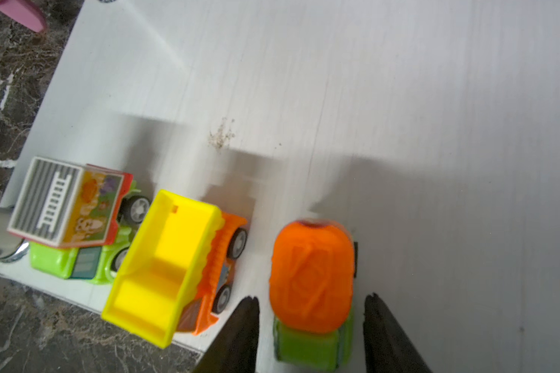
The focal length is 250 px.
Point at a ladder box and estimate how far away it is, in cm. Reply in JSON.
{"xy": [66, 211], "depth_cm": 9.5}
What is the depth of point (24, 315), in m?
0.204
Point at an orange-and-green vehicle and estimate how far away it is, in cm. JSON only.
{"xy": [311, 273], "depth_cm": 7.3}
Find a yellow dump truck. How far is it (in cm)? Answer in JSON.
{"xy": [168, 262], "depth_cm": 9.2}
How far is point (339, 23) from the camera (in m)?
0.135
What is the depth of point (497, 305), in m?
0.095
